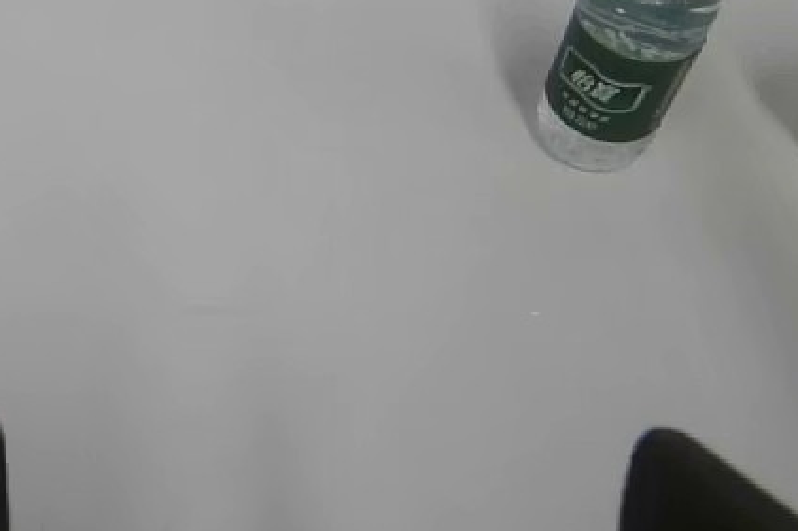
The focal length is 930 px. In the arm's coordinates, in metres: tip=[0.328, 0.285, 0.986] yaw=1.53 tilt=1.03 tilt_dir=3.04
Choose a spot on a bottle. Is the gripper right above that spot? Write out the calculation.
Bottle: pixel (634, 23)
Spot straight below the gripper: below the image
Offset right in the image ≈ 0.133 m
Offset up in the image ≈ 0.238 m
Image right, in the arm's axes = (cos(yaw), sin(yaw)) = (cos(1.53), sin(1.53)) = (0.041, 0.999)
Image up, in the arm's axes = (-sin(yaw), cos(yaw)) = (-0.999, 0.041)
Move = offset right × image right + offset up × image up = 0.133 × (0.041, 0.999) + 0.238 × (-0.999, 0.041) = (-0.232, 0.143) m
Goal = tip + move = (0.328, 0.285) + (-0.232, 0.143) = (0.096, 0.428) m
Distance to move = √((-0.232)² + 0.143²) = 0.273 m
Lined up (within 0.02 m)? 0.273 ≥ 0.02, so no
